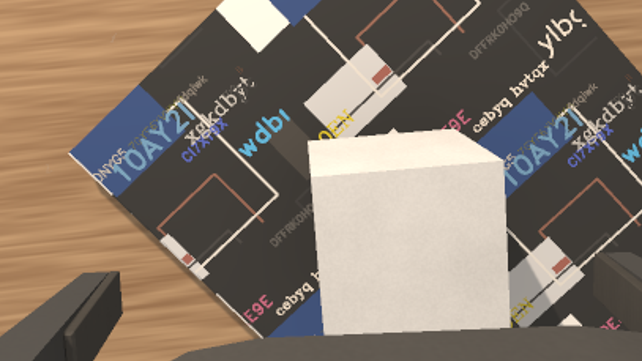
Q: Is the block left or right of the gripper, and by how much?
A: 13 mm to the right.
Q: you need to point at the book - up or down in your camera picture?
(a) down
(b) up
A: (b) up
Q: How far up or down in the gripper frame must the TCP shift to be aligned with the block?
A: 6 mm up.
